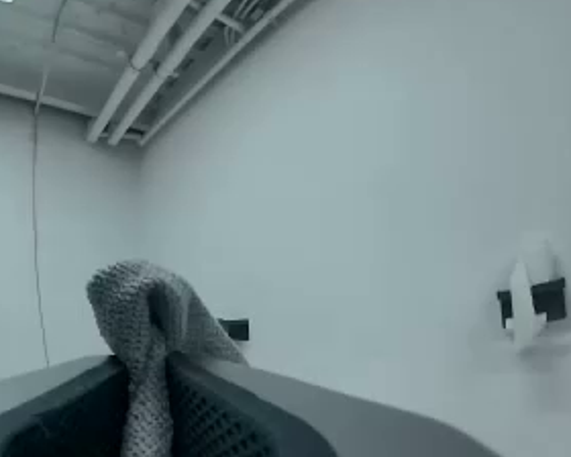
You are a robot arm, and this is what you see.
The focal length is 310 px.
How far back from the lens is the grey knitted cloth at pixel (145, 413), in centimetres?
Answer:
Depth: 8.7 cm.
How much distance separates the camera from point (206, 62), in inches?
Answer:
The camera is 80.7 in from point (206, 62).
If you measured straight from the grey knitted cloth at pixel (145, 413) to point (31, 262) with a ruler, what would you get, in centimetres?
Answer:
roughly 233.8 cm
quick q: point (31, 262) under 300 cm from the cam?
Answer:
yes
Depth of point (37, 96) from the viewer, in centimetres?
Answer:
I'd estimate 175.7 cm.
